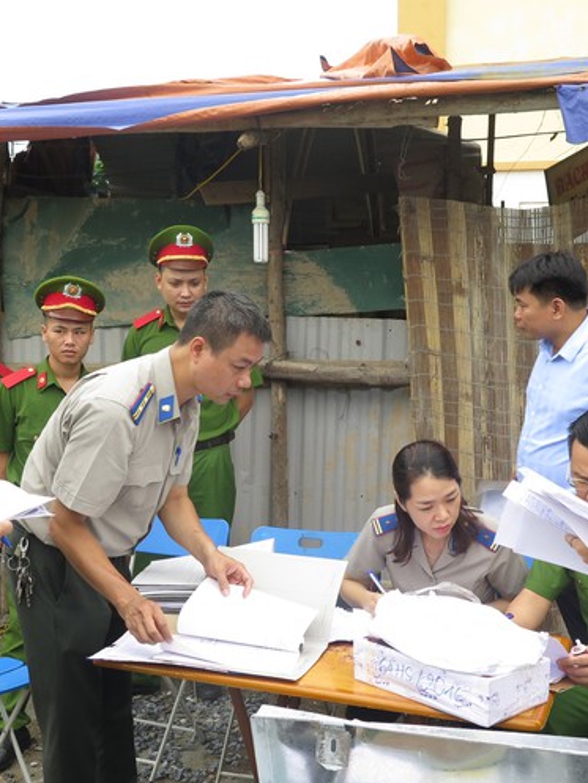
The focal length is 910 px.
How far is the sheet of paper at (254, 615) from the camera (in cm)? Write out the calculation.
Endpoints: (184, 604), (306, 633)
Physical size ≈ 35.3 cm
Size in pixels = √((306 - 184)² + (633 - 604)²) = 125 px
Depth = focal length × physical size / size in pixels = 910 × 35.3 / 125 = 257.0 cm
